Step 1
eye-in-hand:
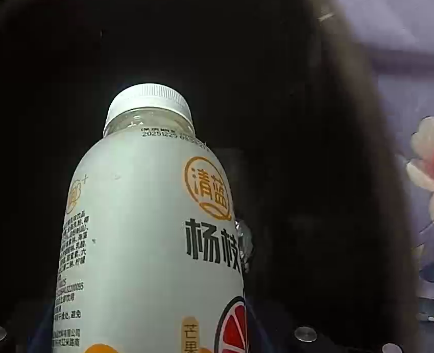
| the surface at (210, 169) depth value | 104 mm |
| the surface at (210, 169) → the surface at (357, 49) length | 81 mm |
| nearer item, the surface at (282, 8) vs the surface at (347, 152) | the surface at (347, 152) |
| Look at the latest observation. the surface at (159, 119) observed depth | 124 mm |
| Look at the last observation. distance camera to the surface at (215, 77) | 268 mm |
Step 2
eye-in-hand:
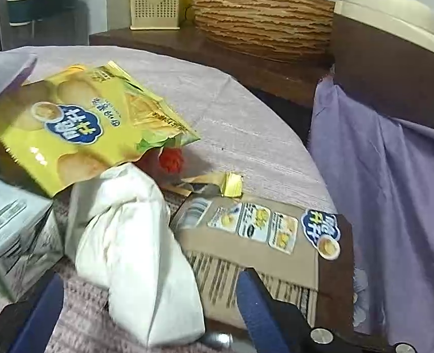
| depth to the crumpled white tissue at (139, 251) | 134 mm |
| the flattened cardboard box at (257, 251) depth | 165 mm |
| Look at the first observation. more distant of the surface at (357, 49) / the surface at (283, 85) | the surface at (283, 85) |
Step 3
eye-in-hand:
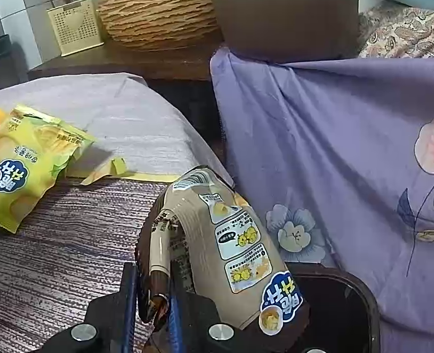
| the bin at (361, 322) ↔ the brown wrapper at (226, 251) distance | 295 mm |
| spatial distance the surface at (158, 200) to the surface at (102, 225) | 112 mm |
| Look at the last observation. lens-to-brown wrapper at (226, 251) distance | 129 mm |
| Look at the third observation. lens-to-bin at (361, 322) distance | 321 mm |
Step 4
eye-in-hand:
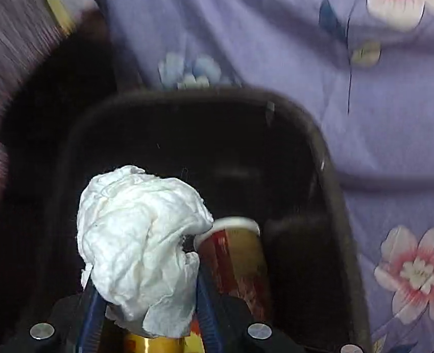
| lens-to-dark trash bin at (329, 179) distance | 214 mm |
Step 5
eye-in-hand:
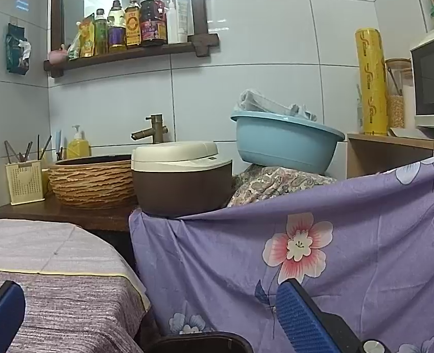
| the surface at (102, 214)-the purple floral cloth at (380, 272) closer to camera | the purple floral cloth at (380, 272) |
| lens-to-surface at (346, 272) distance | 545 mm |
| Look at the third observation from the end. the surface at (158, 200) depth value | 141 mm |
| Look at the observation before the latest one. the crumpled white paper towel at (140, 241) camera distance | 105 mm |
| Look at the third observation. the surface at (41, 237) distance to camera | 220 mm |
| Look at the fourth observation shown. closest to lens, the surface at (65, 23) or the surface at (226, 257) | the surface at (65, 23) |
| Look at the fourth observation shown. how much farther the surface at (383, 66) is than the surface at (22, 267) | 139 mm |
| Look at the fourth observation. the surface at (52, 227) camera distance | 192 mm |
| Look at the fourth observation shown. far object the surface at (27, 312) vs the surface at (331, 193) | the surface at (331, 193) |
